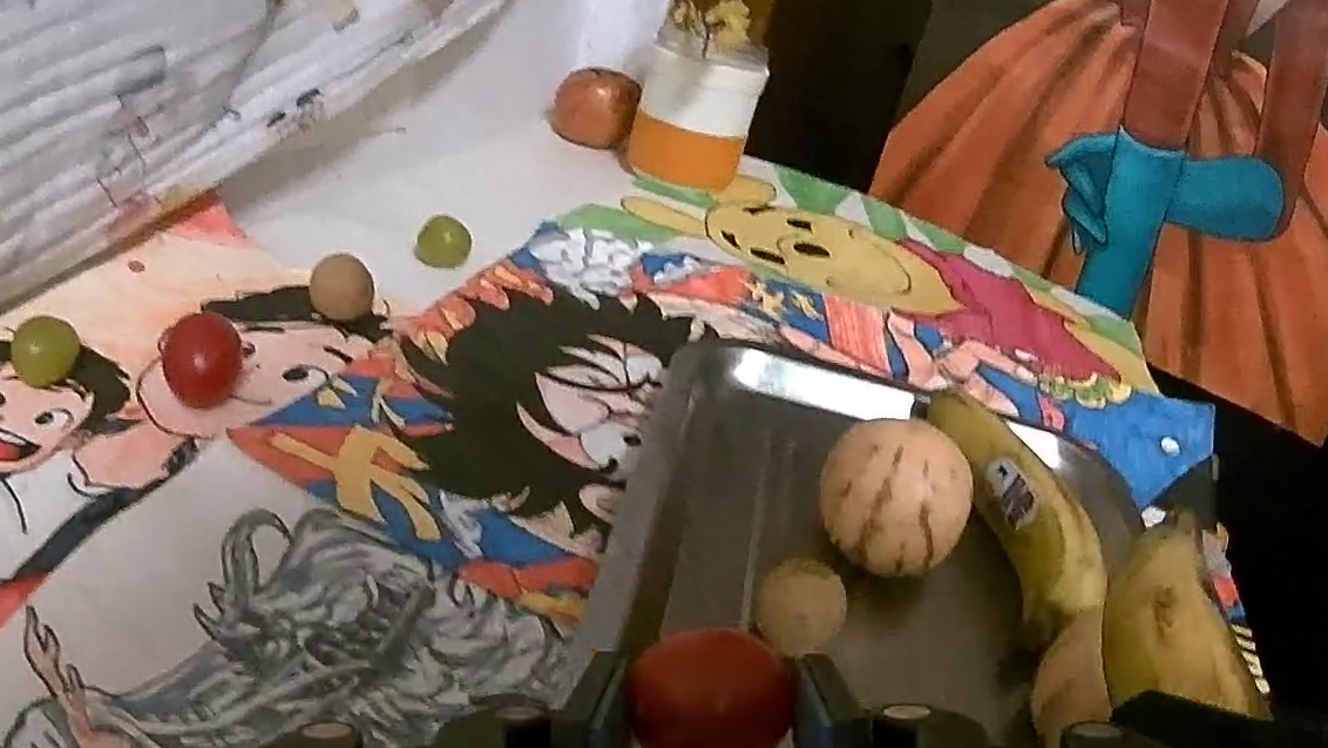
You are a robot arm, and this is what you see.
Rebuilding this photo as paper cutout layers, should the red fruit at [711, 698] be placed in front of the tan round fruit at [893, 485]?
yes
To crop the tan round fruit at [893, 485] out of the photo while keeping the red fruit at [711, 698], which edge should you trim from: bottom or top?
top
